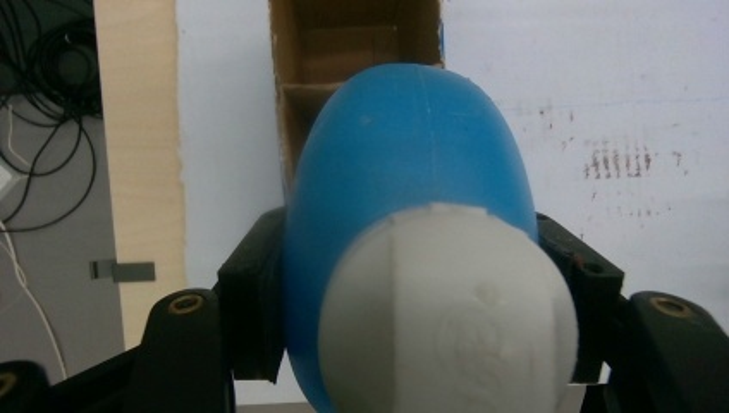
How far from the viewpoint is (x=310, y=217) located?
7.9cm

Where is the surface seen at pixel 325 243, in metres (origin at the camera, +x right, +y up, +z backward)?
(-0.008, -0.007, -0.075)

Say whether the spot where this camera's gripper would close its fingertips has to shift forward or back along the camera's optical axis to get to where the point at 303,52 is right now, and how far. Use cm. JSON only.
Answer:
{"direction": "forward", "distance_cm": 25.0}

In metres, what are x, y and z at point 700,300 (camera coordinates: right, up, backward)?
(0.364, -0.101, -0.402)

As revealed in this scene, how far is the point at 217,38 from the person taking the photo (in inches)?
14.86

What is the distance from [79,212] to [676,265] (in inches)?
50.50

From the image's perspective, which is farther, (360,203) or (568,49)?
(568,49)

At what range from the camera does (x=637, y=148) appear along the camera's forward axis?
0.390 m

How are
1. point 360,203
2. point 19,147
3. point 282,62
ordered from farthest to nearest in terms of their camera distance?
point 19,147
point 282,62
point 360,203

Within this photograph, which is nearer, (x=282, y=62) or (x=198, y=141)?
(x=282, y=62)

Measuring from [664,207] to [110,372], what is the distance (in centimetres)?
49.2

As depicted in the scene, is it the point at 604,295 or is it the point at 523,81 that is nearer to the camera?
the point at 604,295

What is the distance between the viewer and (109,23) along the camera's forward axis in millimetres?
382

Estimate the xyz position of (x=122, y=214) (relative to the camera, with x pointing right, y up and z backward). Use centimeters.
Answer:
(-25.8, -0.8, -39.5)

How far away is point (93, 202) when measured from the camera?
1.018 meters

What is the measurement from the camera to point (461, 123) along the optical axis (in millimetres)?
81

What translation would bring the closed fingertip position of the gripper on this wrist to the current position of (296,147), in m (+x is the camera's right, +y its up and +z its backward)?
(-0.054, 0.046, -0.129)

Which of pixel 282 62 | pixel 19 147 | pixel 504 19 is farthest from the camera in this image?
pixel 19 147

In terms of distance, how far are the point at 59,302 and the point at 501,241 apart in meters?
1.340

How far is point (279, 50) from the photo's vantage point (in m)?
0.221

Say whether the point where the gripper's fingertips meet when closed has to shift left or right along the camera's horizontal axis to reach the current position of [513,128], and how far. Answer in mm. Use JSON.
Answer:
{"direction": "right", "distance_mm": 144}

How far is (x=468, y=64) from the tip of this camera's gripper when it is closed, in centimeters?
32.4

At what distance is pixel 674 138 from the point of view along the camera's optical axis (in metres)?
0.391

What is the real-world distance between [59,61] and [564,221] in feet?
3.942

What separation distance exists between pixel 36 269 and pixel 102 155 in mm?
369

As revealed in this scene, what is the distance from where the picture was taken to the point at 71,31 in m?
0.938

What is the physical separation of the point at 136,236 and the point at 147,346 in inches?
15.53
